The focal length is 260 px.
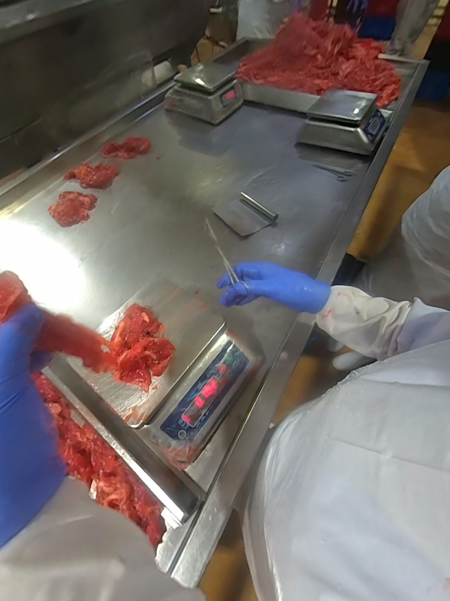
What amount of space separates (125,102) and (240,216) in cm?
138.1

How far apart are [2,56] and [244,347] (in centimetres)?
165.1

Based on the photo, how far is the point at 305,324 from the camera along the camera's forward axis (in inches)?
20.73

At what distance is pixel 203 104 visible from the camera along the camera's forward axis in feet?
3.326

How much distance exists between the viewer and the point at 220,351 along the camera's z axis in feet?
1.534

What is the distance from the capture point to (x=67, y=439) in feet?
1.578

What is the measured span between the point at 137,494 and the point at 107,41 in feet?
6.694

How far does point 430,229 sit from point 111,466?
0.889m

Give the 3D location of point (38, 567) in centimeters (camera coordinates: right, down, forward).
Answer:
(-10.3, 14.8, 14.2)

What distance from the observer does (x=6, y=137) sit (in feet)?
4.156

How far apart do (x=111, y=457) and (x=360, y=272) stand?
113.1cm

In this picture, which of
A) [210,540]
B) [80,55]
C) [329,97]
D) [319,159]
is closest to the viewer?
[210,540]

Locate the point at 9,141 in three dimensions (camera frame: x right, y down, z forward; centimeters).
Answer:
(-107.6, -79.2, 128.4)

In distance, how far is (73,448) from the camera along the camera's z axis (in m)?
0.457

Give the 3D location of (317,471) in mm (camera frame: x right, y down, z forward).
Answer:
(77, 141, 212)

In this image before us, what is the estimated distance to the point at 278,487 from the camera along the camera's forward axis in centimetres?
25.6

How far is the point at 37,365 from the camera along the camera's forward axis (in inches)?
7.48

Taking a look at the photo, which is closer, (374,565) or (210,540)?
(374,565)

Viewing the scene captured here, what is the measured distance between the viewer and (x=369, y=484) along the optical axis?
173 millimetres

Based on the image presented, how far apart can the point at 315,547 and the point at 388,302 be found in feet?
1.046

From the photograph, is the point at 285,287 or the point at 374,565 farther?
the point at 285,287

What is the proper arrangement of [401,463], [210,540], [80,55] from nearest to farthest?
1. [401,463]
2. [210,540]
3. [80,55]

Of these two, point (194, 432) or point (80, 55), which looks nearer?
point (194, 432)
